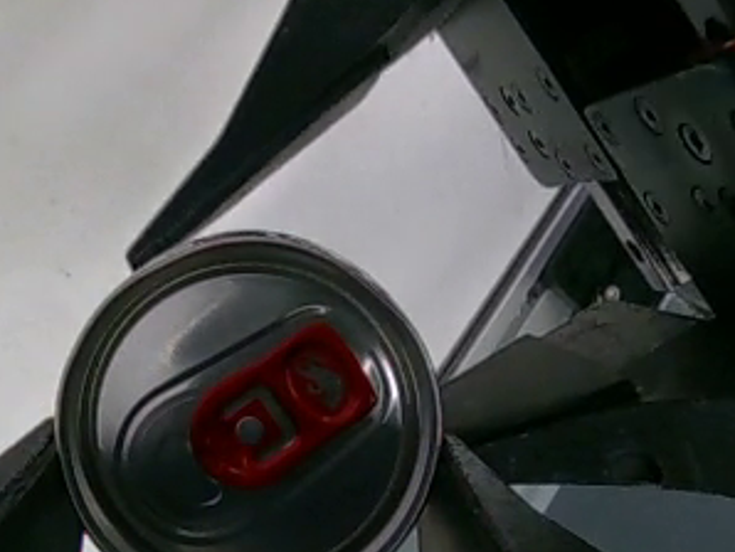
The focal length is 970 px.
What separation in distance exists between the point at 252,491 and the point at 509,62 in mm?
90

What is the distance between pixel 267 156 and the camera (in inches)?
6.38

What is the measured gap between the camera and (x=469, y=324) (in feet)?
1.72

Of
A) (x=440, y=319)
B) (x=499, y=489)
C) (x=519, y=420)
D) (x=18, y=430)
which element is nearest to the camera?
(x=499, y=489)

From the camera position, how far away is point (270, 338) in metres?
0.13

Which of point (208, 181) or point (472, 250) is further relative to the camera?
point (472, 250)

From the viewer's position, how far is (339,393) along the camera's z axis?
129mm

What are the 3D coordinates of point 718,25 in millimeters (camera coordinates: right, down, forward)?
(42, -30, 121)

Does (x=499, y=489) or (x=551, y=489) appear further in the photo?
(x=551, y=489)

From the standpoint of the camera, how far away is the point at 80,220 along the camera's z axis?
1.453ft

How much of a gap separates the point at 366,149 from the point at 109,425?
0.40 metres

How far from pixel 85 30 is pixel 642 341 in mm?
363

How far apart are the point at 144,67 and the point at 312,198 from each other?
0.10 meters

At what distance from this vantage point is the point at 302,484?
0.13m

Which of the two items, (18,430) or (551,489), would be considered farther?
(551,489)

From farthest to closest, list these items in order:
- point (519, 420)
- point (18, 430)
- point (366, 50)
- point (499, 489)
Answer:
point (18, 430), point (519, 420), point (366, 50), point (499, 489)

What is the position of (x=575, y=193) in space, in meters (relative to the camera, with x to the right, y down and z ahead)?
(0.116, -0.046, 0.556)

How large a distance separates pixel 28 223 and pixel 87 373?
13.12 inches

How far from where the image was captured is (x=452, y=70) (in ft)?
1.76

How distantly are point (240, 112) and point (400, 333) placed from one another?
53 mm

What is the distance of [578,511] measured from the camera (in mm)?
540

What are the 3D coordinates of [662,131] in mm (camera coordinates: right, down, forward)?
(41, -20, 140)

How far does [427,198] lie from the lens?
1.711 feet
